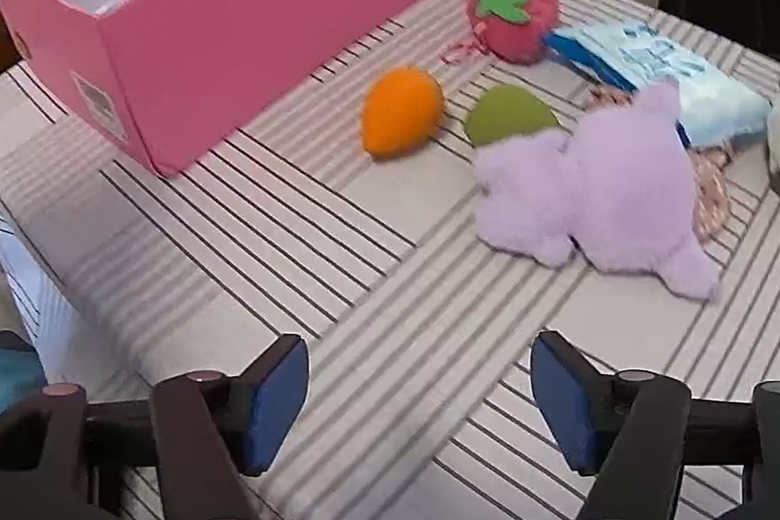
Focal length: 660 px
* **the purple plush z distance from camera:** 27 centimetres
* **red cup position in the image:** no red cup in view
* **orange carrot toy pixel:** [398, 111]
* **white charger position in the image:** not in frame
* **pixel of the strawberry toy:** [512, 19]
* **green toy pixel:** [507, 114]
